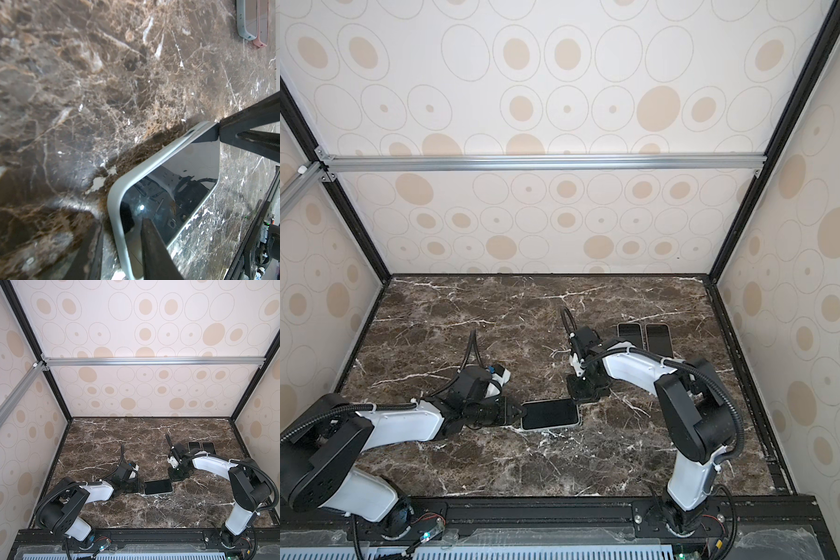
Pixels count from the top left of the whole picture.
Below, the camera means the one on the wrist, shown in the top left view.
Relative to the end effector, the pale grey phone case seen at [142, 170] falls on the right.
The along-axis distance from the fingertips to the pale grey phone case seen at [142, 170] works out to 2.5 centimeters.
